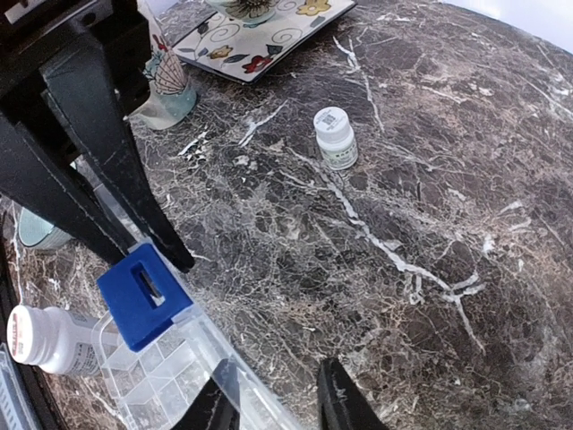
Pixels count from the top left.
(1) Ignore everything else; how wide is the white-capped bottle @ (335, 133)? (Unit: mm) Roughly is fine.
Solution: Approx. 28 millimeters
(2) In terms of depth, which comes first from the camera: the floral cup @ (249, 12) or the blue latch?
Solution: The blue latch
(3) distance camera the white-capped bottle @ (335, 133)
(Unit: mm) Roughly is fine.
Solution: Approx. 210 millimeters
